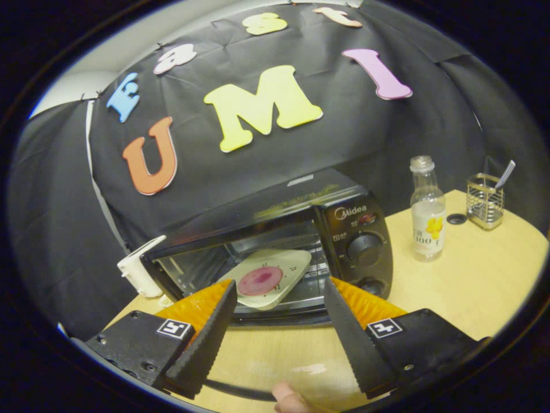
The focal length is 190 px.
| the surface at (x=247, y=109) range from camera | 0.53 metres |
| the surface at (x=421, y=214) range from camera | 0.22 metres |
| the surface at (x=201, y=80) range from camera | 0.51 metres |
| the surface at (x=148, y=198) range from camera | 0.63 metres |
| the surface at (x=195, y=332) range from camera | 0.07 metres |
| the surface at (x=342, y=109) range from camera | 0.47 metres |
